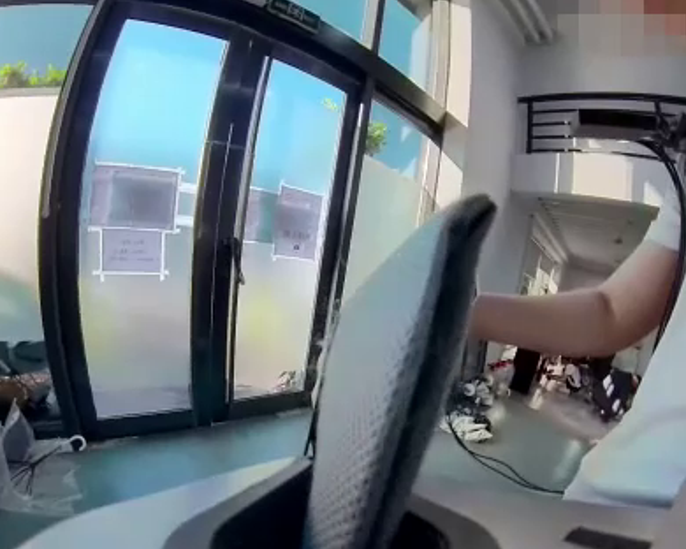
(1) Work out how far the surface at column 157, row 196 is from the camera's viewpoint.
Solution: 1.16 meters
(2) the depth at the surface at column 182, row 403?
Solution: 1.29 meters
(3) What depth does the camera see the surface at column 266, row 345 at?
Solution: 1.61 meters
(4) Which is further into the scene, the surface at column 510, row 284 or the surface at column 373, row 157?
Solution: the surface at column 510, row 284
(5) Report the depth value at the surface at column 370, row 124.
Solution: 1.89 meters
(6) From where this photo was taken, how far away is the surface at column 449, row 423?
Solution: 1.79 meters
